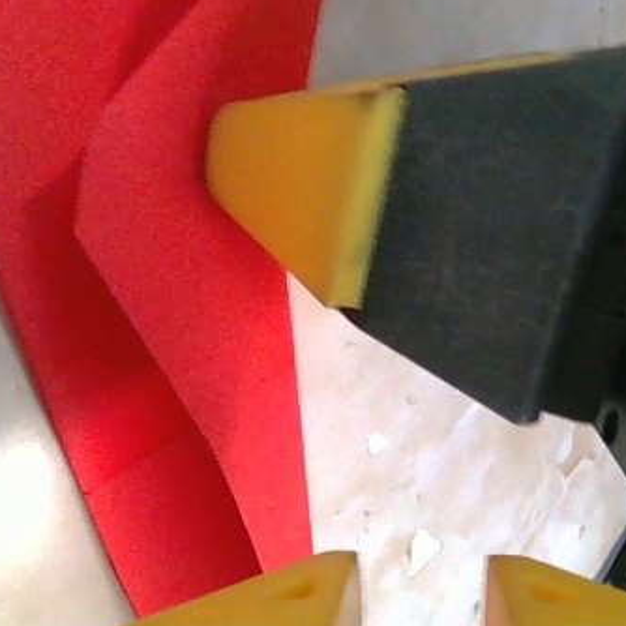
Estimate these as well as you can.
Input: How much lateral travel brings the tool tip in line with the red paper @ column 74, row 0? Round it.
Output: 5 cm left.
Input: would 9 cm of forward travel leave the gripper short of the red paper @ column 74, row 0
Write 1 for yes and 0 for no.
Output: 0
